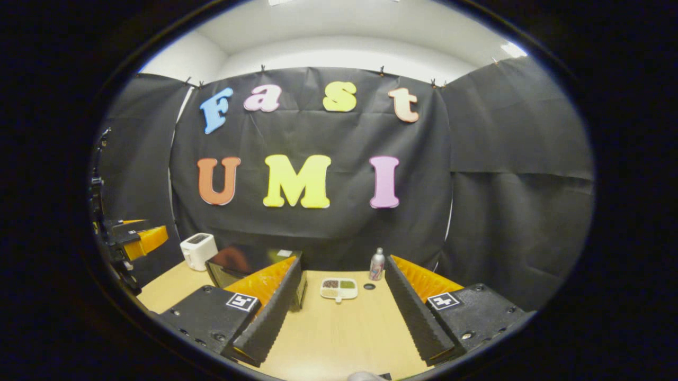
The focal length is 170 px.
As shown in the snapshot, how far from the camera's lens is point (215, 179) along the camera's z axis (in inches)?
27.84

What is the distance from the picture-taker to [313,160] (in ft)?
2.65

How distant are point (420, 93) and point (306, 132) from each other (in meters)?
0.81

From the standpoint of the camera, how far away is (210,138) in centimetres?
66.7

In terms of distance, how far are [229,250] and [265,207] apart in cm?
32.6

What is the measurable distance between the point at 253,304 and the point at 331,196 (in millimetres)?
756

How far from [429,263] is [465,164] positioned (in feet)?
2.28

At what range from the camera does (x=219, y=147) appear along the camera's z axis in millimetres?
703

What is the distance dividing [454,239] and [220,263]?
3.634 feet

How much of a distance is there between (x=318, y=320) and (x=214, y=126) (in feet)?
3.81

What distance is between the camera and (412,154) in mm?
811

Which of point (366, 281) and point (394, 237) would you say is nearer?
point (366, 281)

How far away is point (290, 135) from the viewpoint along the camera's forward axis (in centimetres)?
79.5

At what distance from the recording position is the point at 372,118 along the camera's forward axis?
810 millimetres

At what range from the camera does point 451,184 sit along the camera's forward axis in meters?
0.83

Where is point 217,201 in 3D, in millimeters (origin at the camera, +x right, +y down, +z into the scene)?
(-648, 43, 715)

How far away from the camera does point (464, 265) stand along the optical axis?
0.62 meters

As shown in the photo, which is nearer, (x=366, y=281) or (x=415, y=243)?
(x=366, y=281)

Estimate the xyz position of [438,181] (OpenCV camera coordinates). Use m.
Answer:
(0.551, -0.085, 0.829)

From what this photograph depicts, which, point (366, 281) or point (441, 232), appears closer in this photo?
point (366, 281)

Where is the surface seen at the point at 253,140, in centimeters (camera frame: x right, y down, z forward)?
(-46.2, -32.8, 77.4)
